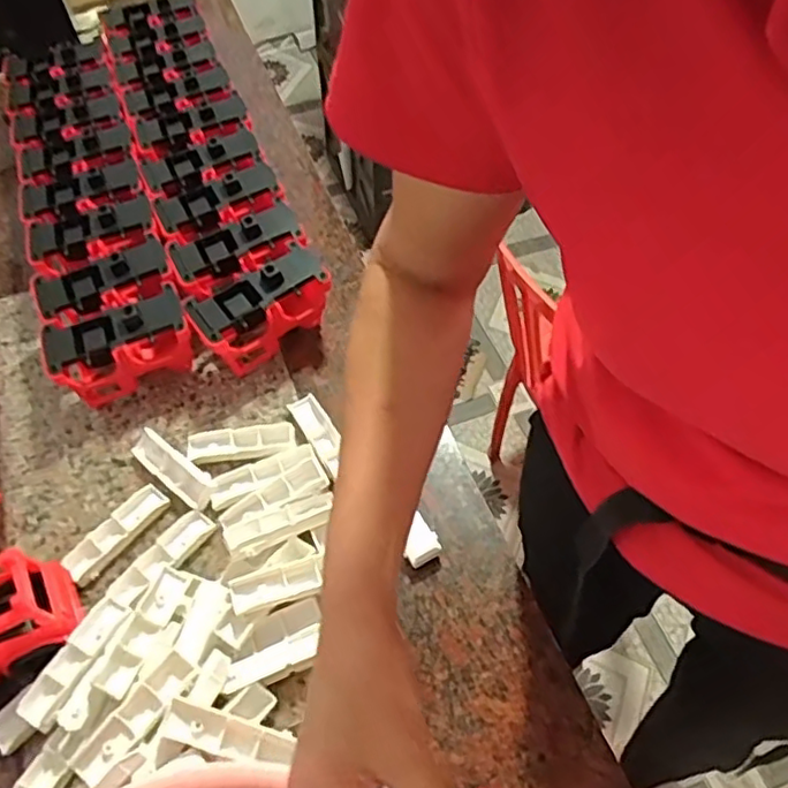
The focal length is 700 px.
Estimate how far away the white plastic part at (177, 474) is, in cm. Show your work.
Edges: (136, 441), (210, 500)
Physical size ≈ 9.9 cm
Size in pixels = sqrt((210 - 136)^2 + (500 - 441)^2) = 95 px
Distance = focal length * physical size / size in pixels = 700 * 9.9 / 95 = 72.9 cm
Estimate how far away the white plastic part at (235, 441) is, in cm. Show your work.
Edges: (186, 450), (296, 437)
Physical size ≈ 11.7 cm
Size in pixels = sqrt((296 - 186)^2 + (450 - 437)^2) = 111 px
Distance = focal length * physical size / size in pixels = 700 * 11.7 / 111 = 73.8 cm
